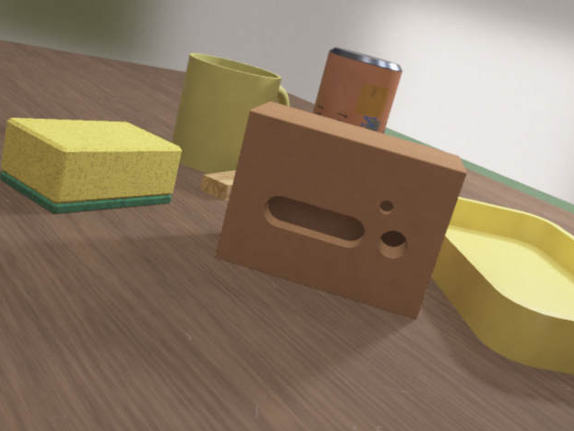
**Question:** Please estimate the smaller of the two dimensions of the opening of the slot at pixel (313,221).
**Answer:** 1.8 cm

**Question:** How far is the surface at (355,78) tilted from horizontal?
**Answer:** 90°

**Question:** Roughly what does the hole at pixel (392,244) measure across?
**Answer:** 1.6 cm

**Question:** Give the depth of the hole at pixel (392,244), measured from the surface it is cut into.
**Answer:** 2.1 cm

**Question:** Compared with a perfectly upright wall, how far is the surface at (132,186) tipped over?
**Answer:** 0°

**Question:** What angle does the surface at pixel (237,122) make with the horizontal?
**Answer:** 90°

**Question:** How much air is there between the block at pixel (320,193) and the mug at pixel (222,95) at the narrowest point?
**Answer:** 13.0 cm

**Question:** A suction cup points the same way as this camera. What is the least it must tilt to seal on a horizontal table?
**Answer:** 73°

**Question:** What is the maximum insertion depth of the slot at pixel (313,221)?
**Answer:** 1.3 cm

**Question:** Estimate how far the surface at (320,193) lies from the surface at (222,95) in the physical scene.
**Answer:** 20.4 cm

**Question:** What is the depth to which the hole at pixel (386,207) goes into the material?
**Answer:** 0.5 cm

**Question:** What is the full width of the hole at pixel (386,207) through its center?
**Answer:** 0.7 cm

